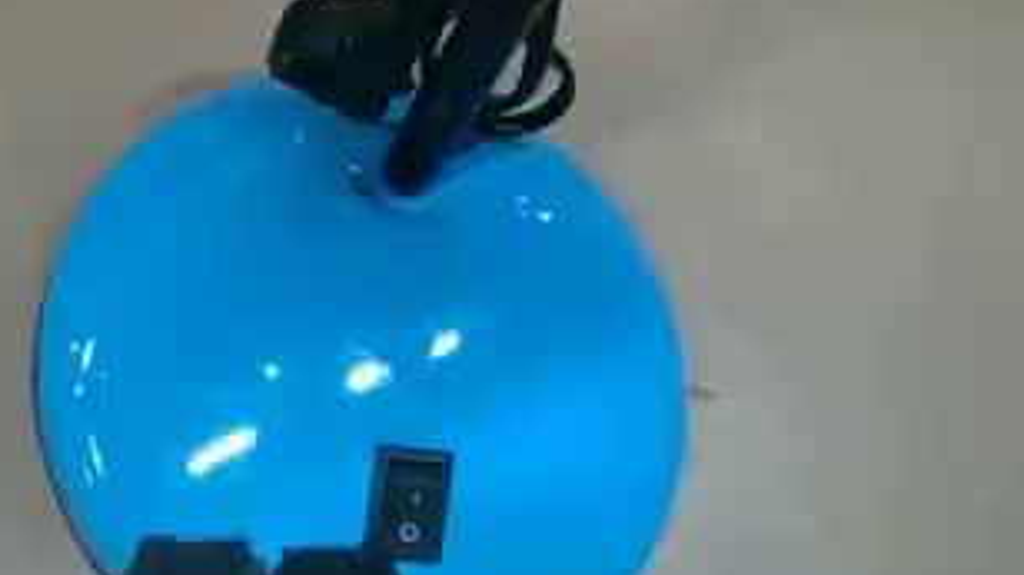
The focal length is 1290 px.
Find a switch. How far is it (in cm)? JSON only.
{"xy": [413, 493], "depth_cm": 23.2}
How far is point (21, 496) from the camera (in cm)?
25.2
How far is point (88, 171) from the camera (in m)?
0.284
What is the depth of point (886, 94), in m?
0.345
